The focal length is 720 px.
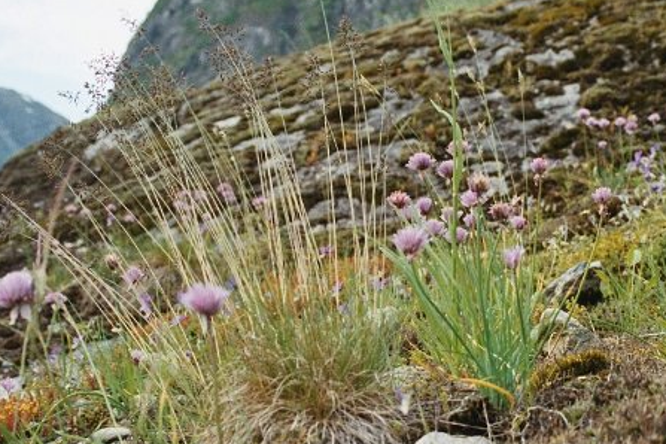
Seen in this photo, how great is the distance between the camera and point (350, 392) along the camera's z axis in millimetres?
2667

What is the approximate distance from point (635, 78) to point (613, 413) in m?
5.50

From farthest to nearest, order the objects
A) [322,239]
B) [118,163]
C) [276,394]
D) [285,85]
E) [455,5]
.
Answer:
[455,5] > [285,85] > [118,163] > [322,239] > [276,394]

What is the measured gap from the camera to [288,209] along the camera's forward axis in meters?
3.24

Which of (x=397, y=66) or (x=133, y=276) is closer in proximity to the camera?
(x=133, y=276)

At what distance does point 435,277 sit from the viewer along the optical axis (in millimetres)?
3073

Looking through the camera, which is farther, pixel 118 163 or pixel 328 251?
pixel 118 163

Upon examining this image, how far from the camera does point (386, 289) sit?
3.48m

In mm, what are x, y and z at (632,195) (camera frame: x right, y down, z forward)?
(2329, -193, 5633)

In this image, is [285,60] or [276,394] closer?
[276,394]

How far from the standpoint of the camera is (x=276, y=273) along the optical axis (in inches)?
120

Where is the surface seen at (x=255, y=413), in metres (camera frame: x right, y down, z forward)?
(-0.29, 0.71, 2.62)

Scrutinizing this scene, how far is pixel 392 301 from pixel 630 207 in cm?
287

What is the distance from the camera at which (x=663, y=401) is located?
2.35 metres

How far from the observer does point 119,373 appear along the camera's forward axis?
12.5 ft

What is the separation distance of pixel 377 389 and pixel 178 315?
3.54 feet

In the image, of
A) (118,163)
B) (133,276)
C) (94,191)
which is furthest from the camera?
(118,163)

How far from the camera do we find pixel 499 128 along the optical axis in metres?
7.16

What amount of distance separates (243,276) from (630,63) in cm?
588

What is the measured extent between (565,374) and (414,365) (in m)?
0.63

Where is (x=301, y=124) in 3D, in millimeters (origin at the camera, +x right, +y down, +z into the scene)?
(-350, -1071, 8145)

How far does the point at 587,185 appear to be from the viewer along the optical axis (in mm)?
6144

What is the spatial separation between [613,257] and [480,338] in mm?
2208
